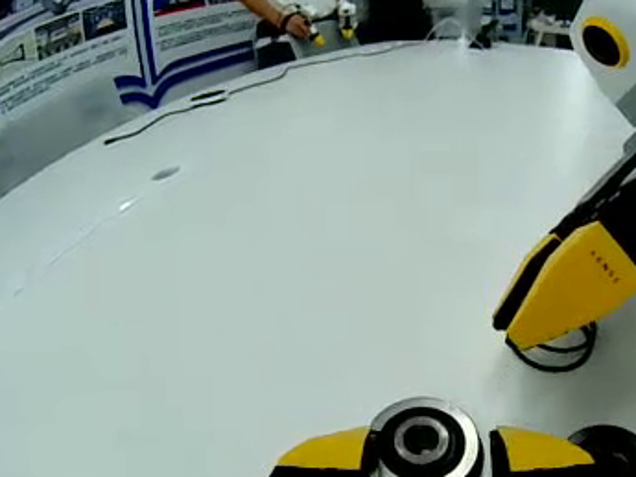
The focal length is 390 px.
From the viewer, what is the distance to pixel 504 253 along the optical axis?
0.230 meters

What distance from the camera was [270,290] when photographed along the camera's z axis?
247 mm

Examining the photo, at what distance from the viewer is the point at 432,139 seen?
42.6cm

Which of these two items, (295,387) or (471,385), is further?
(295,387)

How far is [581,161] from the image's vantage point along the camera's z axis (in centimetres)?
32.8

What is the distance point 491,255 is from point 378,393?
0.122 metres

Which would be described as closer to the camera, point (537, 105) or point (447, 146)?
point (447, 146)

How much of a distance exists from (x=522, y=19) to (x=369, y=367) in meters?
3.780

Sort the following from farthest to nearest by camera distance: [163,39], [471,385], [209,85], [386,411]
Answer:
[209,85], [163,39], [471,385], [386,411]

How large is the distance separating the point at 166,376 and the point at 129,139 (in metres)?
0.693

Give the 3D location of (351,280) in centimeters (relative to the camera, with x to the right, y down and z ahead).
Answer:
(2.0, 2.6, 23.8)

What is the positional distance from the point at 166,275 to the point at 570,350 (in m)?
0.272

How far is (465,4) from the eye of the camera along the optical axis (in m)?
2.115

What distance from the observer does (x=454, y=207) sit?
0.949 feet

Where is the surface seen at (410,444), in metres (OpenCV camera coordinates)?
(0.029, 0.074, 0.123)

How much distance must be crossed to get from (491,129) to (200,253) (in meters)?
0.361

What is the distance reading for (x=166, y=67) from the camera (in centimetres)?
215.7

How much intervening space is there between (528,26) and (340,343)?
13.441ft

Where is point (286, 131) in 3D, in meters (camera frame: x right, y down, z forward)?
(-0.048, -0.147, 0.534)

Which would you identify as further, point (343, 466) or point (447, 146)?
point (447, 146)

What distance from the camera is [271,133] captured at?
1.778ft

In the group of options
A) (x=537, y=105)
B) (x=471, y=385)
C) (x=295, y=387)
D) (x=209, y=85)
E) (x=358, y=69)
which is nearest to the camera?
(x=471, y=385)

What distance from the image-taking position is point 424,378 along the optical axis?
0.549 ft
